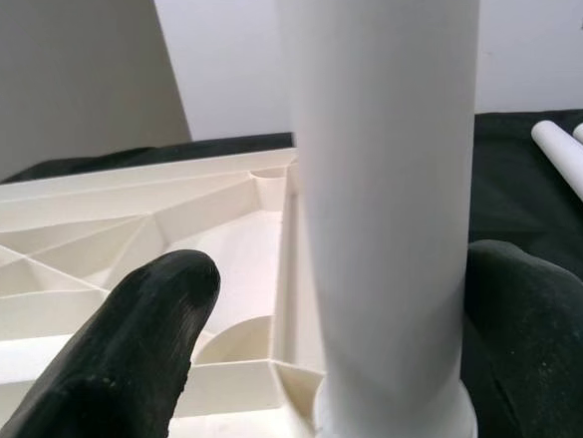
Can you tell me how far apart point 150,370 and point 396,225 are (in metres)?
0.048

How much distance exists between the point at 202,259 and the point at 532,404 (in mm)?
71

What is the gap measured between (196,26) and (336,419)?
0.520m

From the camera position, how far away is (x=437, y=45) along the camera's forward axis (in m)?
0.063

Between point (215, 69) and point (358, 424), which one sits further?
point (215, 69)

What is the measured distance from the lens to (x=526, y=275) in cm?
7.3

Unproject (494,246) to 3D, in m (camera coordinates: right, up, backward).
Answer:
(0.045, -0.006, -0.087)

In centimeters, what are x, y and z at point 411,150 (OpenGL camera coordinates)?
(2.0, 1.2, -6.8)

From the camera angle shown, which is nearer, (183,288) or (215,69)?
(183,288)

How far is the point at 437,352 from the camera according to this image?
0.281 ft

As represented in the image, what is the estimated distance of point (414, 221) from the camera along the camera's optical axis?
73mm

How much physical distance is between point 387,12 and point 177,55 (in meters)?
0.532

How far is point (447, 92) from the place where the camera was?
0.217 ft

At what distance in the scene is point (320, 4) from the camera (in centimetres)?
6.1

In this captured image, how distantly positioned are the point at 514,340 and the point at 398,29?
0.188ft

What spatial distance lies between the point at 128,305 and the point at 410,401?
0.204 ft

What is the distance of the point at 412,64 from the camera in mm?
63

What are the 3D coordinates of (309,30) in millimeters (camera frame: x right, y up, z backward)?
(3, 30, -63)

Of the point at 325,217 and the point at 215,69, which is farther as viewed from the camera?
the point at 215,69

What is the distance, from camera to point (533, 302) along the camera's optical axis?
2.64 inches

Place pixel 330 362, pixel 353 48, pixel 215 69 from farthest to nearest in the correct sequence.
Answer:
pixel 215 69
pixel 330 362
pixel 353 48

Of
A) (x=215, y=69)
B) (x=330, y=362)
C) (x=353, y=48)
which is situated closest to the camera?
(x=353, y=48)

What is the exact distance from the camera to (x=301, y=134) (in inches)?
2.90
